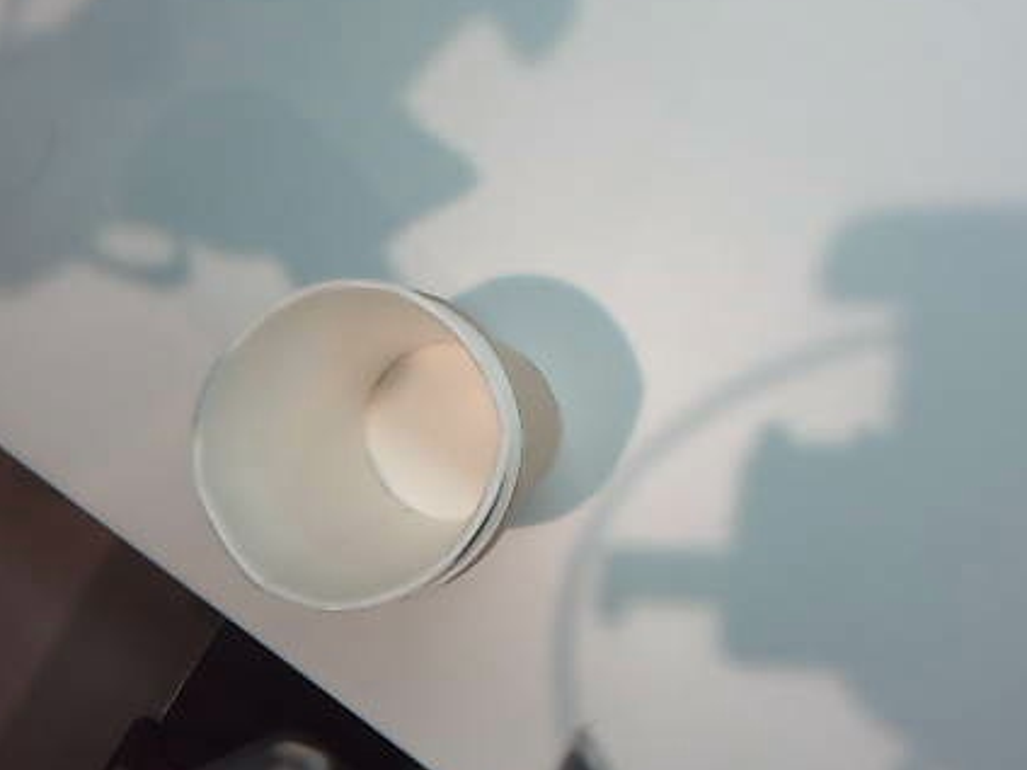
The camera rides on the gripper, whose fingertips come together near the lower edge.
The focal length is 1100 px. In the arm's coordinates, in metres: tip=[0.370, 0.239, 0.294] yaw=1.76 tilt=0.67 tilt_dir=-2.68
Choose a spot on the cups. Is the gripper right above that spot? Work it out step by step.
Cups: at (366, 441)
Going straight down, the gripper lands at: (697, 520)
Error right in the image ≈ -0.097 m
Error up in the image ≈ 0.023 m
Image right, in the arm's axes = (cos(yaw), sin(yaw)) = (cos(1.76), sin(1.76)) = (-0.188, 0.982)
Image up, in the arm's axes = (-sin(yaw), cos(yaw)) = (-0.982, -0.188)
Move = error right * image right + error up * image up = -0.097 * (-0.188, 0.982) + 0.023 * (-0.982, -0.188) = (-0.004, -0.100) m
Target = tip + move = (0.370, 0.239) + (-0.004, -0.100) = (0.366, 0.139) m
Distance to move = sqrt((-0.004)^2 + (-0.100)^2) = 0.100 m
Lined up (within 0.02 m)? 0.100 >= 0.02, so no
